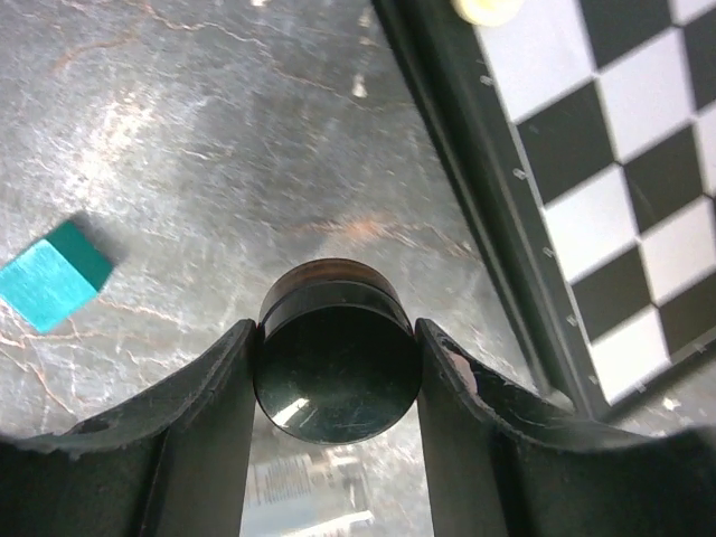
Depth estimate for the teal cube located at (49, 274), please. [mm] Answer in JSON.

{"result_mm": 155}

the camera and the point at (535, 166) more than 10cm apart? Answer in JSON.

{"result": true}

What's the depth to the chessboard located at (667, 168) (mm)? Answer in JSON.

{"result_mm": 193}

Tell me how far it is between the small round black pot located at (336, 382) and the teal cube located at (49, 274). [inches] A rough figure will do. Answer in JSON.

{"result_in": 4}

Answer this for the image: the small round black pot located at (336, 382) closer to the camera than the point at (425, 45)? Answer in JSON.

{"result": true}

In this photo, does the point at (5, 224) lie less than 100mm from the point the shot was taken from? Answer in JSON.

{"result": false}

